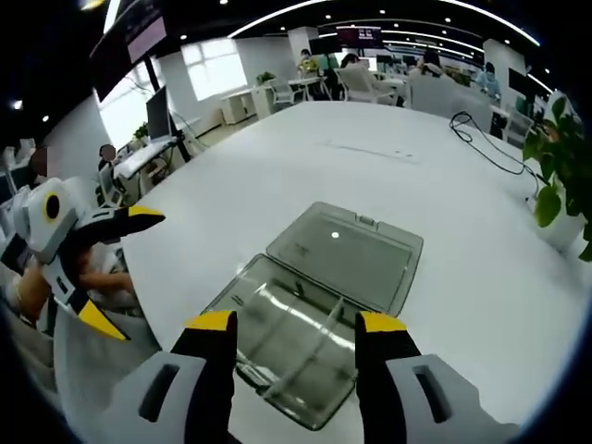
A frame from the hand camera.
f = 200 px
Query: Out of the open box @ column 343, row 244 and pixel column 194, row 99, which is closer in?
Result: the open box @ column 343, row 244
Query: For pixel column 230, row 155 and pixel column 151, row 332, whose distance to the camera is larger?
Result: pixel column 230, row 155
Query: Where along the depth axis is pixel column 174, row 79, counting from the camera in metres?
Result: 2.770 m
